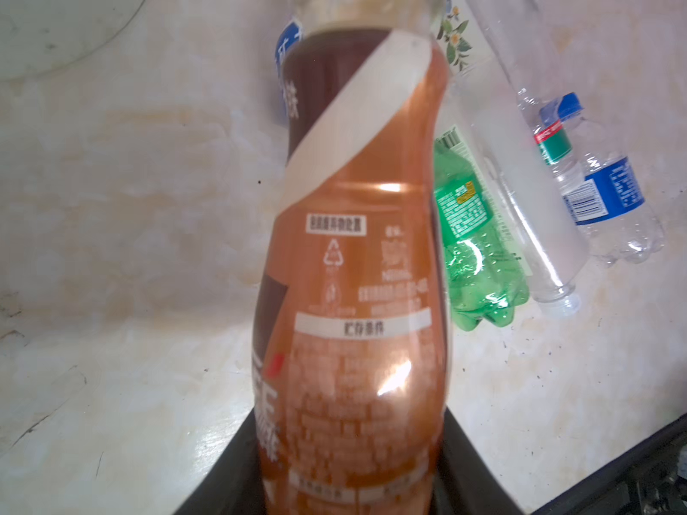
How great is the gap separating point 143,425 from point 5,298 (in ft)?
0.32

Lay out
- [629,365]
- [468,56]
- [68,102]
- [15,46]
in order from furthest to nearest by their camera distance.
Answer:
[629,365], [468,56], [68,102], [15,46]

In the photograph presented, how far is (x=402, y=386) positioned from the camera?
2.18 inches

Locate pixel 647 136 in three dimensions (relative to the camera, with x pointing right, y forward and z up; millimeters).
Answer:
(396, 366, 148)

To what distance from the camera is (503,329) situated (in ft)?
0.89

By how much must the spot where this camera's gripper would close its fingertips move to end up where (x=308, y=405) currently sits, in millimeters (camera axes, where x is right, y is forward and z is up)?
(-6, -41, 21)

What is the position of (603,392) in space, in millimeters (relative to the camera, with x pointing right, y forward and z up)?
(278, 312, -134)

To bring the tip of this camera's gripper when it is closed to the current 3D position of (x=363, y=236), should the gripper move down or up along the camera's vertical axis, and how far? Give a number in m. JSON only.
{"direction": "up", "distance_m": 0.051}

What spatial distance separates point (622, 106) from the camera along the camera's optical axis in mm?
353

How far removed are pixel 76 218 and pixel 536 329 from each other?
37.5cm

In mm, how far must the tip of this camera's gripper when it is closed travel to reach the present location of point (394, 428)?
45

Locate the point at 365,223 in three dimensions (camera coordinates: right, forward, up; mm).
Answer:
(4, 56, 6)

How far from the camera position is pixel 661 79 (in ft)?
1.27

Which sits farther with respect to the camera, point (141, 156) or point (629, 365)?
point (629, 365)

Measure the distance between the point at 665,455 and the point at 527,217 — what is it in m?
0.34

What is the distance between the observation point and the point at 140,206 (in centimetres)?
17.8

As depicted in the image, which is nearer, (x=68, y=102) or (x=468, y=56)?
(x=68, y=102)

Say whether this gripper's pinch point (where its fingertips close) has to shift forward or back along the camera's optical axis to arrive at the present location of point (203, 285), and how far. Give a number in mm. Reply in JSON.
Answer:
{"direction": "forward", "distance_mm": 92}

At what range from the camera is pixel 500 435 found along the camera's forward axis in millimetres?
263

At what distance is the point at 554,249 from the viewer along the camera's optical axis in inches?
8.69

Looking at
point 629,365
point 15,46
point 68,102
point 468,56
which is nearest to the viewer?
point 15,46

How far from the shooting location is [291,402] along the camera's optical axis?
2.20 inches

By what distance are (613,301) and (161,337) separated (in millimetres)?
443

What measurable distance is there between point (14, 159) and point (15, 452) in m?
0.15

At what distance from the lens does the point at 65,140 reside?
167mm

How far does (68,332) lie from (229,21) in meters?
0.21
